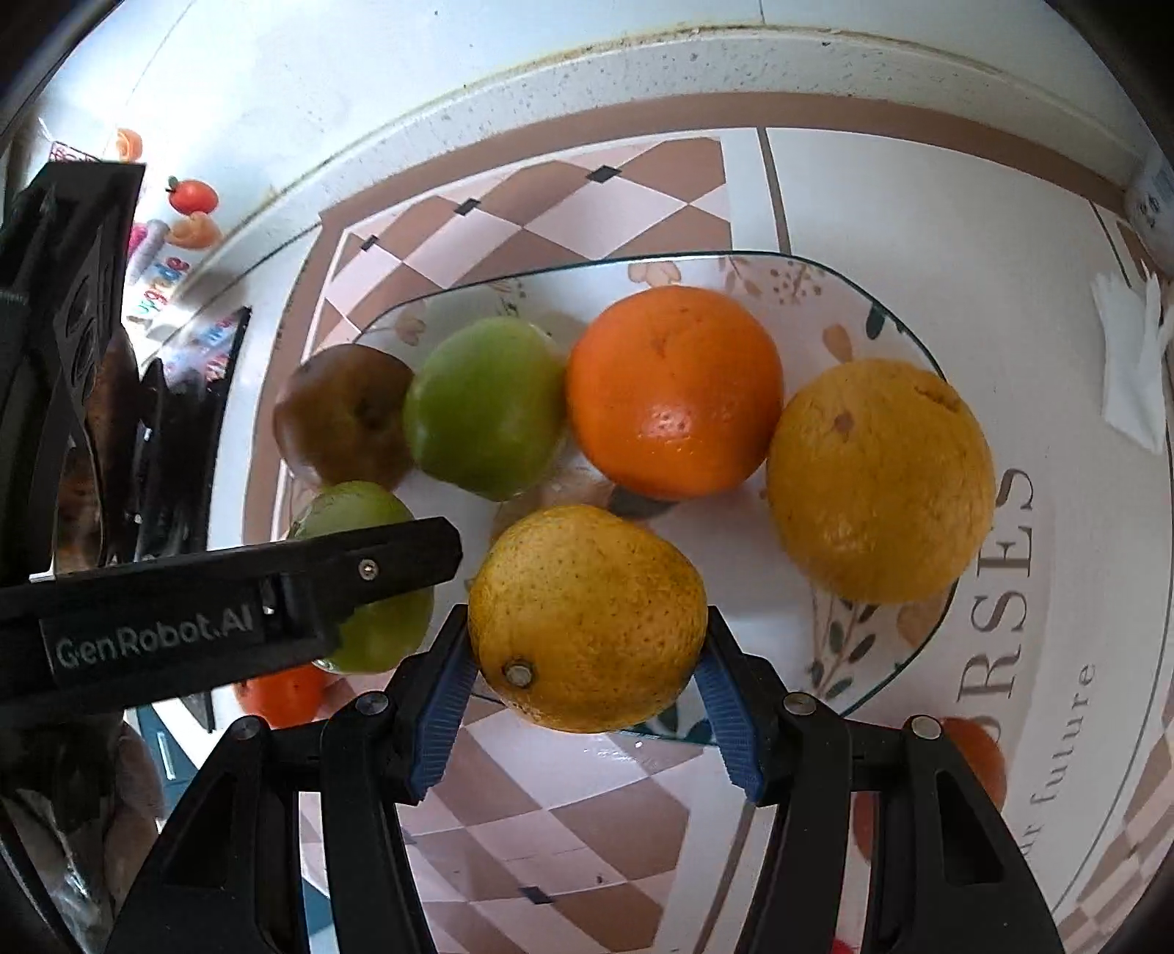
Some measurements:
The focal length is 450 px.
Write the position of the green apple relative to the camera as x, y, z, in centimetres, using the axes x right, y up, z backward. -2.8, 2.7, -12.6
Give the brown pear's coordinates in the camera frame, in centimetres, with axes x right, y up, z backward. -8.5, 2.9, -14.1
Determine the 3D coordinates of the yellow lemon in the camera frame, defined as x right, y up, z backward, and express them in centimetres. 0.1, -2.3, -8.5
